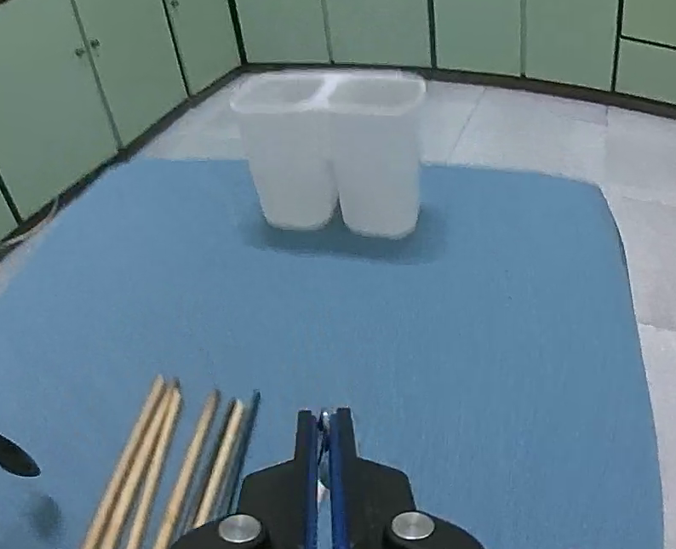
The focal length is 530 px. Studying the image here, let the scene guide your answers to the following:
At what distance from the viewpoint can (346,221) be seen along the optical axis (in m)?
0.457

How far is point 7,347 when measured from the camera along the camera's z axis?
0.398 meters

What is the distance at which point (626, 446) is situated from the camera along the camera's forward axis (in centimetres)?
27.3

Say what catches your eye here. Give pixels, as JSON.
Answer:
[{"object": "metal spoon", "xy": [323, 460]}]

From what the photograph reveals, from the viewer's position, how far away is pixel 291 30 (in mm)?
2187

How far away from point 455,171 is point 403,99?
136mm

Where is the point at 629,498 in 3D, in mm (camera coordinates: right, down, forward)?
(169, 127, 247)

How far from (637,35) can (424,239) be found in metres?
1.747

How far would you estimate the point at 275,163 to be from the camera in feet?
1.403

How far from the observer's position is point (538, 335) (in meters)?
0.349

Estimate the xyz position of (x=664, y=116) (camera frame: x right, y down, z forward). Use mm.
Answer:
(1286, -630, 1702)

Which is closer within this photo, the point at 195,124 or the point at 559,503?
the point at 559,503

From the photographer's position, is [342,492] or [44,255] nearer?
[342,492]

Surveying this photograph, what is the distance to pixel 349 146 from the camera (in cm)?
39.5

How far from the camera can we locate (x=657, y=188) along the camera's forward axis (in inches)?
52.94

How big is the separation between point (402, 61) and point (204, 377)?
202.4 centimetres

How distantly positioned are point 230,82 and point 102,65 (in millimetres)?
791

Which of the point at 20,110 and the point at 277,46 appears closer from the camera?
the point at 20,110
